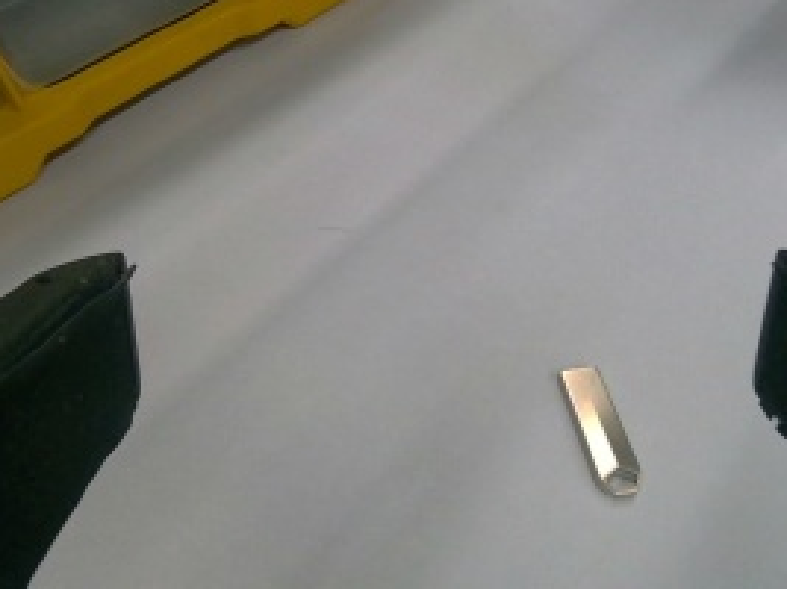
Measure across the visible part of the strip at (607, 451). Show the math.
Physical span ~ 3.8 cm
Opposite edges: (577, 370), (625, 497)
Apparent span = sqrt((625 - 577)**2 + (497 - 370)**2) = 136 px
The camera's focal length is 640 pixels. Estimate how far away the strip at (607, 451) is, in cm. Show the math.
Distance from the camera = focal length * physical span / apparent span = 640 * 3.8 / 136 = 17.9 cm
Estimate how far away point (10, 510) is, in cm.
6.2
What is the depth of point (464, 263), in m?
0.23
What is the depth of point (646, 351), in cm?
20.4
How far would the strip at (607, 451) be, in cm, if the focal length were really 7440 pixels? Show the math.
Distance from the camera = focal length * physical span / apparent span = 7440 * 3.8 / 136 = 207.9 cm
